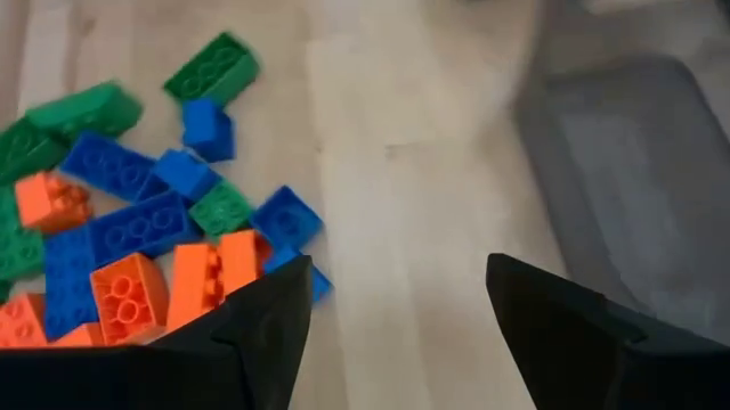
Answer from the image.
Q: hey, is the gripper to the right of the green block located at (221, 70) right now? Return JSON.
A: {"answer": true}
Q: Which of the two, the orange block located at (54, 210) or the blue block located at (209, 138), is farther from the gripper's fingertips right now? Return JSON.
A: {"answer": "orange block"}
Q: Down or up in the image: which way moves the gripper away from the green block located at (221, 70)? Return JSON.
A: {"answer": "down"}
